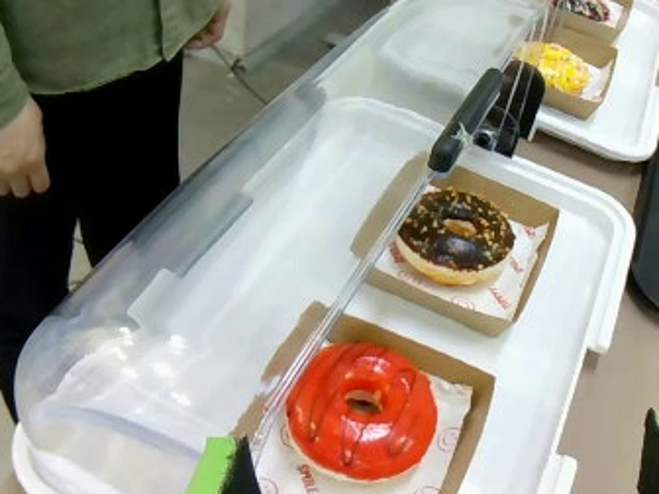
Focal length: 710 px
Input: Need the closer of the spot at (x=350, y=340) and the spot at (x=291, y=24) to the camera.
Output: The spot at (x=350, y=340).
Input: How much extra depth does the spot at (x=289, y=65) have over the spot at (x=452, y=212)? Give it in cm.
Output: 177.2 centimeters.
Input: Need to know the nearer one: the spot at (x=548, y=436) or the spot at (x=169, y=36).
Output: The spot at (x=548, y=436).
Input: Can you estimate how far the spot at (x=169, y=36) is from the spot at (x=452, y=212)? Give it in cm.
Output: 39.4 centimeters.
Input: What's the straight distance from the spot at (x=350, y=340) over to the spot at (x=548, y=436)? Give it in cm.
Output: 14.7 centimeters.
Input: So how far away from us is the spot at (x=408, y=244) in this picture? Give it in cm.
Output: 53.7 centimeters.
